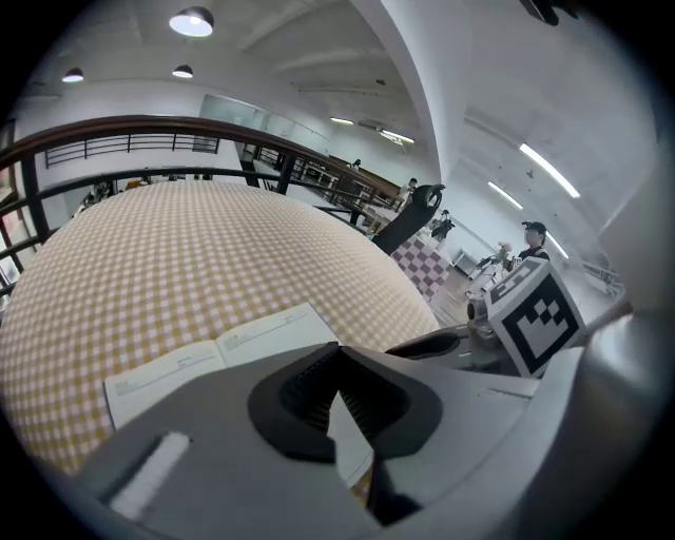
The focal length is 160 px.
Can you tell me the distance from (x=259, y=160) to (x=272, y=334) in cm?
757.4

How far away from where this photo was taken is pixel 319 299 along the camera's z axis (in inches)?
11.09

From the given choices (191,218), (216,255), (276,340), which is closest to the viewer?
(276,340)

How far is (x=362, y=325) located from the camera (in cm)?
27.6

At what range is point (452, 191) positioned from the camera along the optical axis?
4732mm

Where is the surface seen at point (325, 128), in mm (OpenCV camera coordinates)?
(-508, -6370, 5913)

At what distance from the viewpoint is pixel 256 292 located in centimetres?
23.3

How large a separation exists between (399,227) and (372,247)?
1.779 feet

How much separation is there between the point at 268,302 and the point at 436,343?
0.23 metres

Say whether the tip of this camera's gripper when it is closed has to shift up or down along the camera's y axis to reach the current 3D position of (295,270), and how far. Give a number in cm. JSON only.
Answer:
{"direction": "up", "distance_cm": 4.6}

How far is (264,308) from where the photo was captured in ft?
0.72

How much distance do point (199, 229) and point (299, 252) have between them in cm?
23.0

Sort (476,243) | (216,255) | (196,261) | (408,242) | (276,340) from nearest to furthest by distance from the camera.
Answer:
(276,340), (196,261), (216,255), (408,242), (476,243)

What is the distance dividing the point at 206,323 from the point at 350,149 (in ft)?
25.39

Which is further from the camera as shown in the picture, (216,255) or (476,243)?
(476,243)

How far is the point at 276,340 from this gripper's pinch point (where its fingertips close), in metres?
0.12

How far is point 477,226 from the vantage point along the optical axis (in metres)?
4.58

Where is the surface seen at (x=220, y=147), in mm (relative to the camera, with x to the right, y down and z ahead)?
(-3880, -4033, 3870)

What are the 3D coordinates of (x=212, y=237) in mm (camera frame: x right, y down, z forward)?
(-255, -60, 277)

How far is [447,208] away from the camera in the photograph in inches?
196.71

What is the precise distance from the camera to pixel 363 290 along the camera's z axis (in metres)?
0.36

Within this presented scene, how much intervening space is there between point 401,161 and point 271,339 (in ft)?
22.84

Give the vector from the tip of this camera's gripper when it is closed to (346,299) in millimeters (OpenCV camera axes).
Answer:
(12, 11, 203)

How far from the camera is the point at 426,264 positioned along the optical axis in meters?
1.31

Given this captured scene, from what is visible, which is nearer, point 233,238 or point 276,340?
point 276,340

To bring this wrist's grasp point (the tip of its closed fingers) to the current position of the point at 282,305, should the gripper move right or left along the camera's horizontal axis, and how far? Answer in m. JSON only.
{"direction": "left", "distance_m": 0.093}

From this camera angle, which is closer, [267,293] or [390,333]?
[267,293]
